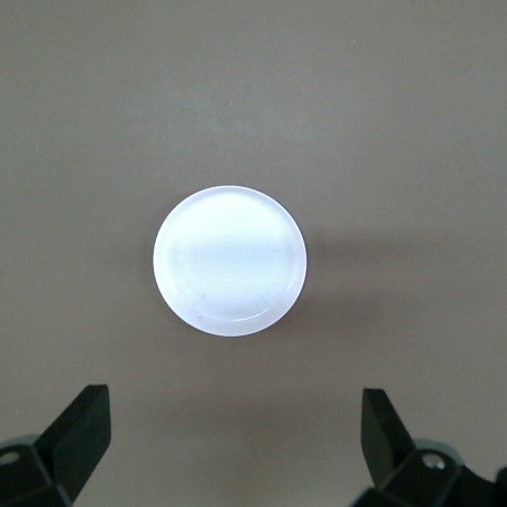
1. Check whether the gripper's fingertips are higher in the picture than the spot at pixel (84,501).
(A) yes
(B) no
A
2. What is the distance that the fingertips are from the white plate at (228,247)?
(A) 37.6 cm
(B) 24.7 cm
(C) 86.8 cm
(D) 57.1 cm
A
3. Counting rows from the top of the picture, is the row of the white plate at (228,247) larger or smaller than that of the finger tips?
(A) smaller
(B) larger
A
